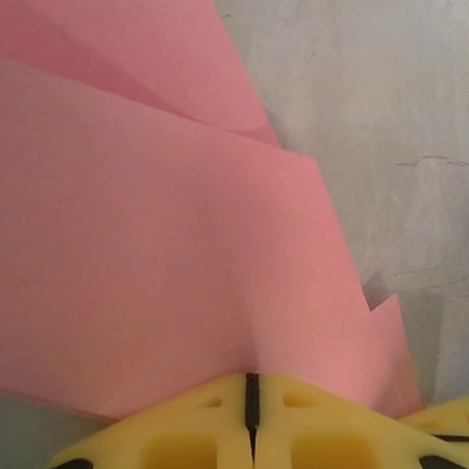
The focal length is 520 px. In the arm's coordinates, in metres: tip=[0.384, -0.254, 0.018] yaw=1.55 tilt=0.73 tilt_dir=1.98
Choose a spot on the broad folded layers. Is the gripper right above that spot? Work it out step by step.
Broad folded layers: at (72, 219)
Spot straight below the gripper: (245, 397)
Gap right in the picture ≈ -0.029 m
Gap up in the picture ≈ 0.037 m
Picture right, in the arm's axes = (cos(yaw), sin(yaw)) = (cos(1.55), sin(1.55)) = (0.021, 1.000)
Picture up, in the arm's axes = (-sin(yaw), cos(yaw)) = (-1.000, 0.021)
Move = gap right × picture right + gap up × picture up = -0.029 × (0.021, 1.000) + 0.037 × (-1.000, 0.021) = (-0.038, -0.028) m
Goal = tip + move = (0.384, -0.254) + (-0.038, -0.028) = (0.346, -0.282) m
Length of the move = √((-0.038)² + (-0.028)²) = 0.047 m
Lined up (within 0.02 m)? 0.047 ≥ 0.02, so no
